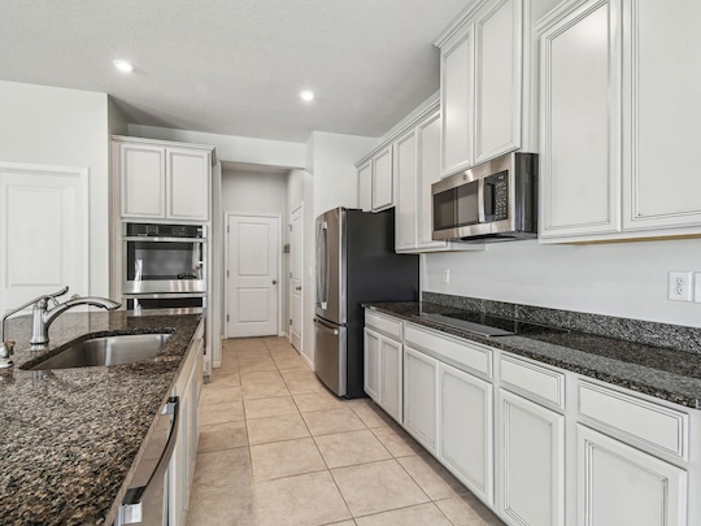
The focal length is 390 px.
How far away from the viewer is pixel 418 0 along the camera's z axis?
2208 millimetres

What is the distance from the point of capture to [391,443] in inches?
104

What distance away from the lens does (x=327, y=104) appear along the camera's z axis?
11.9 feet

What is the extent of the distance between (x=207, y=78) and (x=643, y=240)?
10.3 feet

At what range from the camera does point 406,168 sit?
10.7 ft

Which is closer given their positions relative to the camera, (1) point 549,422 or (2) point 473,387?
(1) point 549,422

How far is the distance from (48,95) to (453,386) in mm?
3966

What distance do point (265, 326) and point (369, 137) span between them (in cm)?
342

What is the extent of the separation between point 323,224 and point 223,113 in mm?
1510

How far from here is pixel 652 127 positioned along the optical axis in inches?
54.4

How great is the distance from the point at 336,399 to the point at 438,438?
1.41 metres

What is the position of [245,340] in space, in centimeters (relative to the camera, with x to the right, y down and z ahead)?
(-162, 121, 597)

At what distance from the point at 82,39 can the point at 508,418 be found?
3.44m

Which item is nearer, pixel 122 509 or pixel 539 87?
pixel 122 509

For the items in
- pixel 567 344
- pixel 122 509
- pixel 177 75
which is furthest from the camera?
pixel 177 75

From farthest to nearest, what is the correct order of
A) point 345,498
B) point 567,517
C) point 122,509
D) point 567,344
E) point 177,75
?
point 177,75 > point 345,498 > point 567,344 > point 567,517 > point 122,509

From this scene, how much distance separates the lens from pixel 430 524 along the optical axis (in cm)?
185

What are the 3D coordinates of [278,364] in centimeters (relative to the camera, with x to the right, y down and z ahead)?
(-87, 122, 465)

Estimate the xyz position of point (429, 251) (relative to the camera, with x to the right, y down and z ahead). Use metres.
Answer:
(0.61, -0.09, 3.02)

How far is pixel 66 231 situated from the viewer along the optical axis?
3.41m

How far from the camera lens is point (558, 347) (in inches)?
64.0

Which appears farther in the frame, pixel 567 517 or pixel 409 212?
pixel 409 212

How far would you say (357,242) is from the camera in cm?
341
